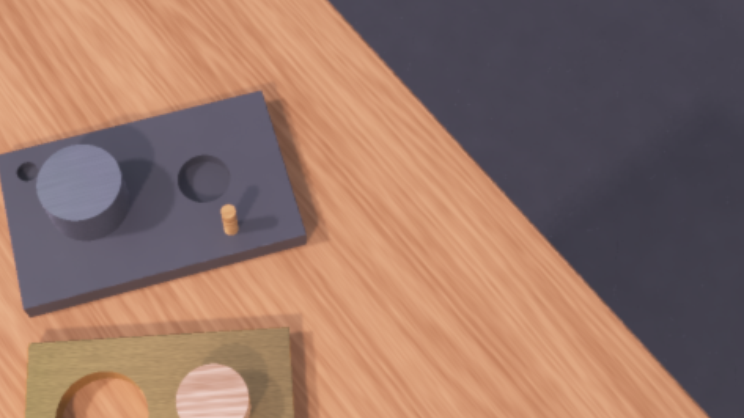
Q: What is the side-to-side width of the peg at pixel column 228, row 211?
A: 7 millimetres
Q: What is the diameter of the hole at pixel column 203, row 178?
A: 27 millimetres
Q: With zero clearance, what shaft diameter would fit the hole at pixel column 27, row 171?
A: 11 millimetres
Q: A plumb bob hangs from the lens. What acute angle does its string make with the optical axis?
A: 24°
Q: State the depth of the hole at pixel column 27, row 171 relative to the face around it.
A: 5 millimetres
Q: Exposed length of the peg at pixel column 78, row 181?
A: 26 millimetres
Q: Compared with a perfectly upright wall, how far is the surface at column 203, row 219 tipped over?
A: 90°
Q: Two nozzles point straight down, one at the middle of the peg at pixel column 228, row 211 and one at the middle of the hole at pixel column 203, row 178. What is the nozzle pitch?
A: 32 millimetres
